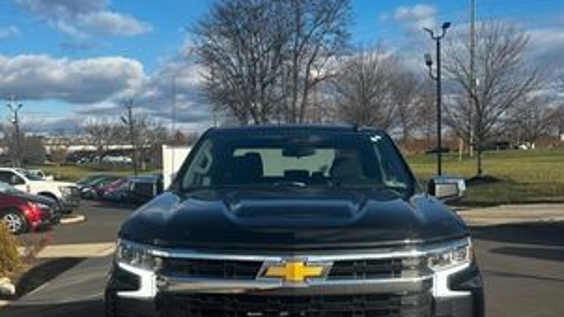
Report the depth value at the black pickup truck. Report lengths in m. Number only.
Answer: 4.56
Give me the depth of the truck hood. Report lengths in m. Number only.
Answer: 4.78
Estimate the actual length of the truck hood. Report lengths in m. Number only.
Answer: 1.97
